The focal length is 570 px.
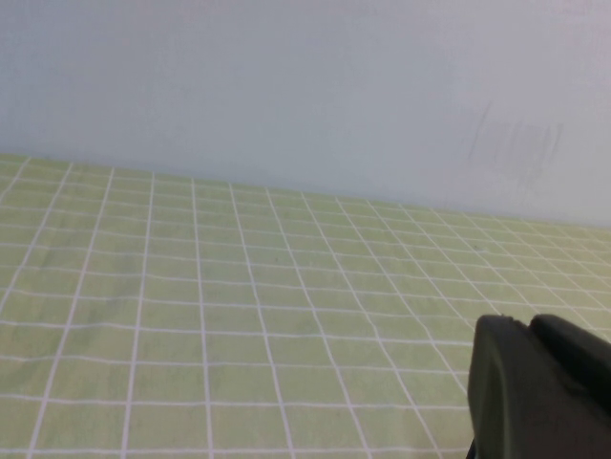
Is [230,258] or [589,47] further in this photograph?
[589,47]

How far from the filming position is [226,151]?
800 millimetres

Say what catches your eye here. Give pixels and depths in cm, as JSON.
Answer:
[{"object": "pale wall", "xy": [305, 87], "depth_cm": 77.3}]

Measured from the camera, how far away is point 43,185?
68.7 centimetres

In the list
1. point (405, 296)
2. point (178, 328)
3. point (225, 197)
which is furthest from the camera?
point (225, 197)

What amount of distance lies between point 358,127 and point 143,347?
18.99 inches

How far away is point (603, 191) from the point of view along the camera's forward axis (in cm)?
94.0

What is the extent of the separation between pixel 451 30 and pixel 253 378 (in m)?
0.556

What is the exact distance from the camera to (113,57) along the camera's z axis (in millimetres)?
713

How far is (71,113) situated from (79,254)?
0.263 meters

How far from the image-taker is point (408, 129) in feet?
2.726

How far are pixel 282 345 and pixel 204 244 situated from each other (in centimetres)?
19.0

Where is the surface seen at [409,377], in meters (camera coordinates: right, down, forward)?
(0.089, 0.117, 0.483)

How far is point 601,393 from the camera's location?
0.085 metres

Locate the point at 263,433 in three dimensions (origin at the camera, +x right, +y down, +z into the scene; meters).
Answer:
(-0.026, 0.133, 0.393)

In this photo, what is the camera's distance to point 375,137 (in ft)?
2.717

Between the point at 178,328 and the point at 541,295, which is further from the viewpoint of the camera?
the point at 541,295

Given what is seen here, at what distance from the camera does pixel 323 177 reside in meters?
0.844
